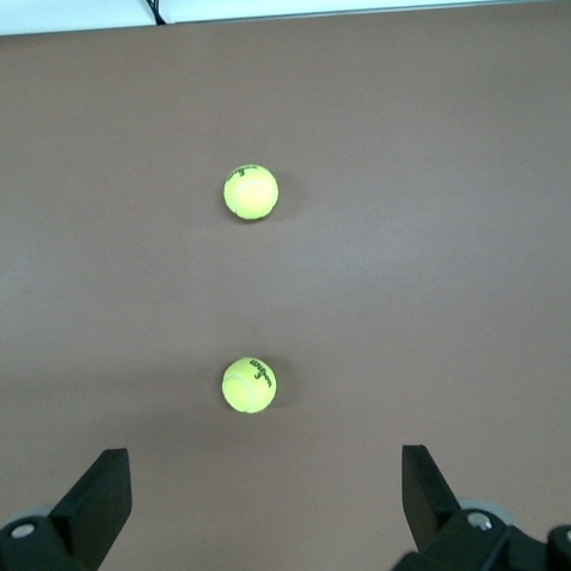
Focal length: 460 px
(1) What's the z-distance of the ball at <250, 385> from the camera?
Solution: about 22.0 in
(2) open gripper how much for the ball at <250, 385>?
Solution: about 2.6 in
